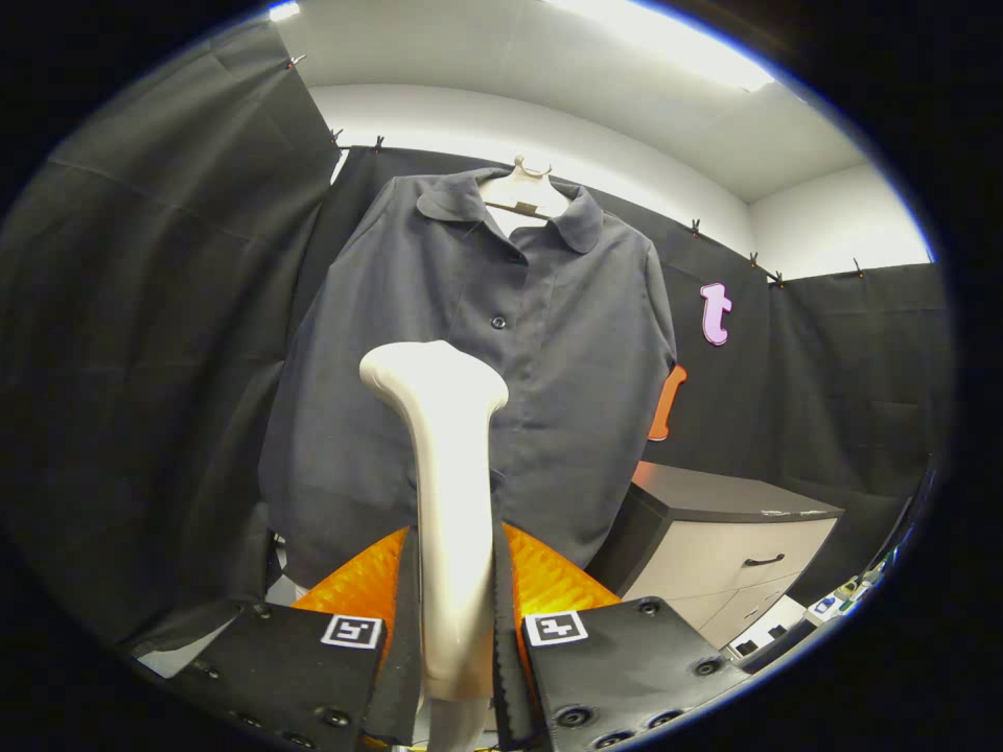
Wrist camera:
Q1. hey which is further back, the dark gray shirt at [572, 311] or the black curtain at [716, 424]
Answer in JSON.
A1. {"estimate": "black curtain"}

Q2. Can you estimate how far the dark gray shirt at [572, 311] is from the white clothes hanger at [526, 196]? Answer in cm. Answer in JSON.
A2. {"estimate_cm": 23.3}

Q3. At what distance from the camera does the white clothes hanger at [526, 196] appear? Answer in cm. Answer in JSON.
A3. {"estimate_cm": 43.7}

